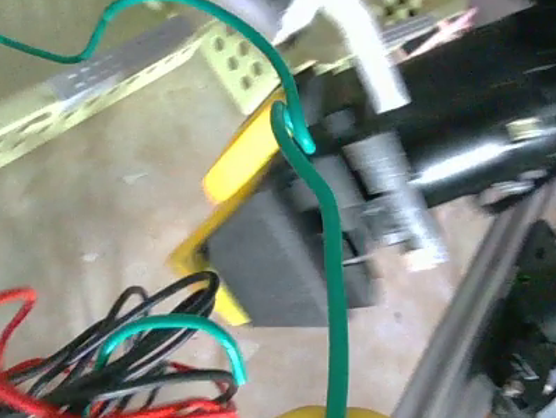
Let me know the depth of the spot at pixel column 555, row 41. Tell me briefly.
Its depth is about 16.5 centimetres.
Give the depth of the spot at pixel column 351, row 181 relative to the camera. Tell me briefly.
16.8 centimetres from the camera.
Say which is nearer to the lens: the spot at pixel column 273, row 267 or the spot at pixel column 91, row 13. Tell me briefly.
Looks like the spot at pixel column 273, row 267.
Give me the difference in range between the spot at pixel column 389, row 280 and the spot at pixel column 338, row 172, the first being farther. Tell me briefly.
22.0 centimetres farther.
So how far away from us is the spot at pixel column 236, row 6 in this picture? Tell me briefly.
The spot at pixel column 236, row 6 sits about 17.7 centimetres away.
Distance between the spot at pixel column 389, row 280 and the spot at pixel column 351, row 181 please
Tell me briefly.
Straight line: 23.1 centimetres.
